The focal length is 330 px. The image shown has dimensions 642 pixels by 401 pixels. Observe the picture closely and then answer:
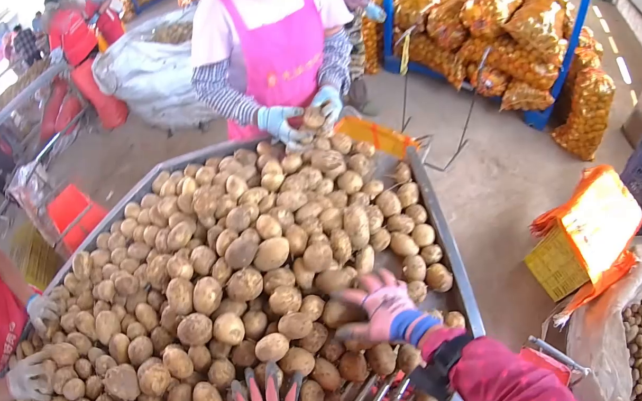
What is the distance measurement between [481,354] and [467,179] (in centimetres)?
151.7

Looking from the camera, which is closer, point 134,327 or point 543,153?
point 134,327

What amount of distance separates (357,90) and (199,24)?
58.38 inches

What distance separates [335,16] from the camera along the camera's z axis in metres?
0.79

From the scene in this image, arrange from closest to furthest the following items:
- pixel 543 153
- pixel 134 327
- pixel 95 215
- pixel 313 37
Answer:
1. pixel 134 327
2. pixel 313 37
3. pixel 95 215
4. pixel 543 153

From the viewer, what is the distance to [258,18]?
702 mm

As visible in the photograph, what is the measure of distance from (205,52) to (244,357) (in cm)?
69.9

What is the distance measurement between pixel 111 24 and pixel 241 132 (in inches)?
110.71

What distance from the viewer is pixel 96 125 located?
270.8 centimetres

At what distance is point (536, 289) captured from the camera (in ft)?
4.23

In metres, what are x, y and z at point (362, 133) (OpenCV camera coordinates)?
(0.143, -0.233, 1.111)

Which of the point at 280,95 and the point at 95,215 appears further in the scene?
the point at 95,215

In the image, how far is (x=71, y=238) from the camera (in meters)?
1.03

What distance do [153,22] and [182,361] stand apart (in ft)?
8.95

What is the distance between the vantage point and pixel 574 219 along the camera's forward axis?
921 millimetres

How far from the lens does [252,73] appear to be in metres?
0.78

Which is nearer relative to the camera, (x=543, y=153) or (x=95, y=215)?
(x=95, y=215)

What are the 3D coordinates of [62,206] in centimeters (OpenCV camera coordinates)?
(-110.5, 0.3, 106.4)

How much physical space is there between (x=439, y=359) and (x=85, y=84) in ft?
9.57

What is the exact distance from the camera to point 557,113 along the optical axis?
6.044 ft

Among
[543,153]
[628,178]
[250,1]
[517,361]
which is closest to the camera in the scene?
[517,361]

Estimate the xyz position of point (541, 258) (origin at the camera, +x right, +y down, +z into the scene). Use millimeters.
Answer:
(1019, 254, 1230)

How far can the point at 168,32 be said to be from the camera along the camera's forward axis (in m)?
2.06
